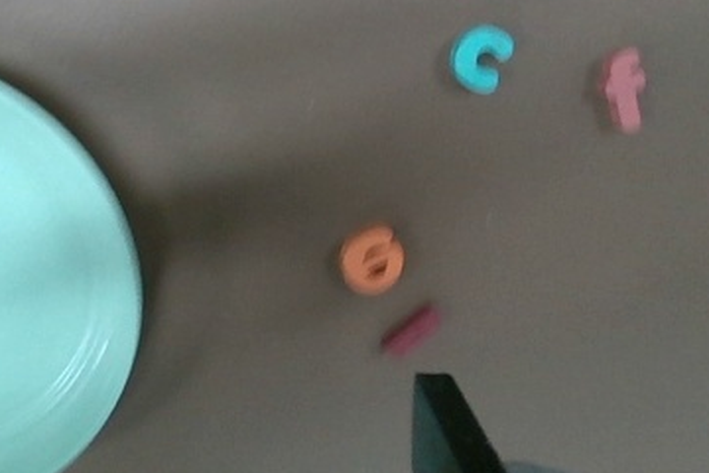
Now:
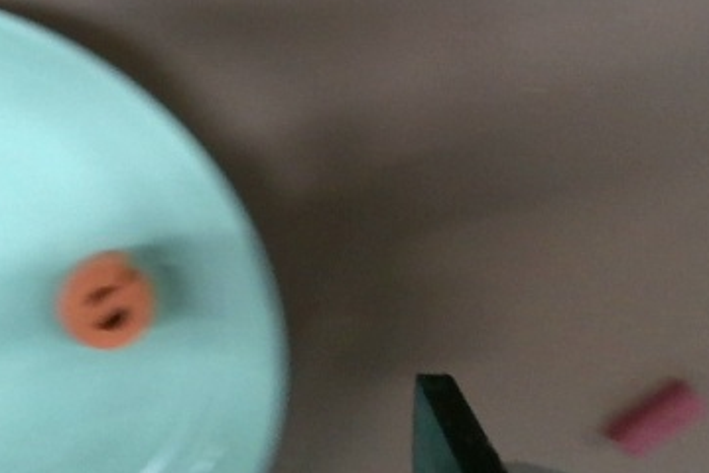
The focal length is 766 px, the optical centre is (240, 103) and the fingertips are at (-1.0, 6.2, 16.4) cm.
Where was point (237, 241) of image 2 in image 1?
[118, 231]
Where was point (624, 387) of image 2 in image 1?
[392, 311]
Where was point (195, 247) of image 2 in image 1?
[93, 239]
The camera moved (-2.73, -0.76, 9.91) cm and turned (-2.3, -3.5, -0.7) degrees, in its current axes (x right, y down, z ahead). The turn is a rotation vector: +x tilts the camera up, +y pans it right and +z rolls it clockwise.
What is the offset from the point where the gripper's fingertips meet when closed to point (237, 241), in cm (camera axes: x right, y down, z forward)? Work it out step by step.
Match in image 1: (118, 231)
Lens distortion: small
With the camera's turn undone = (118, 231) rotated by (2.3, 3.5, 0.7) degrees = (165, 198)
Shift in x = 165 − 237 = -72 px
Pixels from centre = 165 − 240 = -75 px
Depth = (focal length × move right − pixels from centre × move ahead) / shift = (766 × (-2.73) − (-75) × 9.91) / (-72) = (-2091.18 − (-743.25)) / (-72) = -1347.93 / (-72) = 18.7 cm
Right of the camera = (x − centre x) × depth / focal length = (237 − 240) × 18.7 / 766 = -0.1 cm
Down from the camera = (y − centre y) × depth / focal length = (241 − 103) × 18.7 / 766 = 3.4 cm
Offset = (right, down, depth) − fingertips = (-0.1, 3.4, 18.7) − (-1.0, 6.2, 16.4) = (0.9, -2.8, 2.3) cm
Between the fingers? no
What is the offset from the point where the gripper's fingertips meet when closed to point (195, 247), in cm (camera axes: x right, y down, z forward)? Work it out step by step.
Match in image 1: (93, 239)
Lens distortion: small
With the camera's turn undone = (93, 239) rotated by (2.3, 3.5, 0.7) degrees = (140, 205)
Shift in x = 140 − 195 = -55 px
Pixels from centre = 140 − 240 = -100 px
Depth = (focal length × move right − pixels from centre × move ahead) / shift = (766 × (-2.73) − (-100) × 9.91) / (-55) = (-2091.18 − (-991)) / (-55) = -1100.18 / (-55) = 20.0 cm
Right of the camera = (x − centre x) × depth / focal length = (195 − 240) × 20.0 / 766 = -1.2 cm
Down from the camera = (y − centre y) × depth / focal length = (247 − 103) × 20.0 / 766 = 3.8 cm
Offset = (right, down, depth) − fingertips = (-1.2, 3.8, 20.0) − (-1.0, 6.2, 16.4) = (-0.2, -2.4, 3.6) cm
Between the fingers? no
